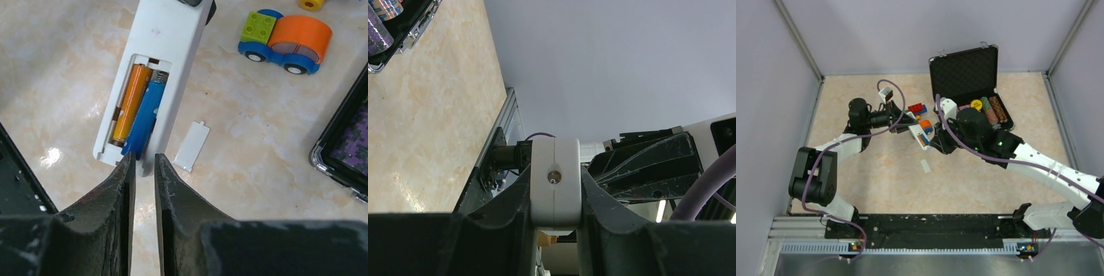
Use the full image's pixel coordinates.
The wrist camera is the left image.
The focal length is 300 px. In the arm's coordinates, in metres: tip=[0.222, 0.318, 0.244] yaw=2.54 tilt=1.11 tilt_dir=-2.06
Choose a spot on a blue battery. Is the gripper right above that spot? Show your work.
Blue battery: pixel (146, 113)
Going straight down, the gripper lands at: (148, 161)
Error right in the picture ≈ -0.001 m
Error up in the picture ≈ 0.024 m
Picture right, in the arm's axes = (cos(yaw), sin(yaw)) = (cos(2.54), sin(2.54)) = (-0.824, 0.566)
Picture up, in the arm's axes = (-sin(yaw), cos(yaw)) = (-0.566, -0.824)
Move = error right * picture right + error up * picture up = -0.001 * (-0.824, 0.566) + 0.024 * (-0.566, -0.824) = (-0.013, -0.020) m
New position = tip + move = (0.222, 0.318) + (-0.013, -0.020) = (0.209, 0.298) m
Length of the move = sqrt((-0.013)^2 + (-0.020)^2) = 0.024 m
Lined up (within 0.02 m)? 0.024 >= 0.02, so no
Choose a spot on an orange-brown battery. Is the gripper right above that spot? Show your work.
Orange-brown battery: pixel (131, 100)
Going straight down, the gripper lands at: (148, 161)
Error right in the picture ≈ -0.008 m
Error up in the picture ≈ 0.032 m
Picture right, in the arm's axes = (cos(yaw), sin(yaw)) = (cos(2.54), sin(2.54)) = (-0.824, 0.566)
Picture up, in the arm's axes = (-sin(yaw), cos(yaw)) = (-0.566, -0.824)
Move = error right * picture right + error up * picture up = -0.008 * (-0.824, 0.566) + 0.032 * (-0.566, -0.824) = (-0.012, -0.031) m
New position = tip + move = (0.222, 0.318) + (-0.012, -0.031) = (0.210, 0.287) m
Length of the move = sqrt((-0.012)^2 + (-0.031)^2) = 0.033 m
Lined up (within 0.02 m)? 0.033 >= 0.02, so no
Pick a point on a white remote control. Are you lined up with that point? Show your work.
White remote control: pixel (172, 34)
Going straight down, the gripper lands at: (148, 161)
Error right in the picture ≈ 0.015 m
Error up in the picture ≈ 0.064 m
Picture right, in the arm's axes = (cos(yaw), sin(yaw)) = (cos(2.54), sin(2.54)) = (-0.824, 0.566)
Picture up, in the arm's axes = (-sin(yaw), cos(yaw)) = (-0.566, -0.824)
Move = error right * picture right + error up * picture up = 0.015 * (-0.824, 0.566) + 0.064 * (-0.566, -0.824) = (-0.049, -0.044) m
New position = tip + move = (0.222, 0.318) + (-0.049, -0.044) = (0.173, 0.274) m
Length of the move = sqrt((-0.049)^2 + (-0.044)^2) = 0.066 m
Lined up (within 0.02 m)? 0.066 >= 0.02, so no
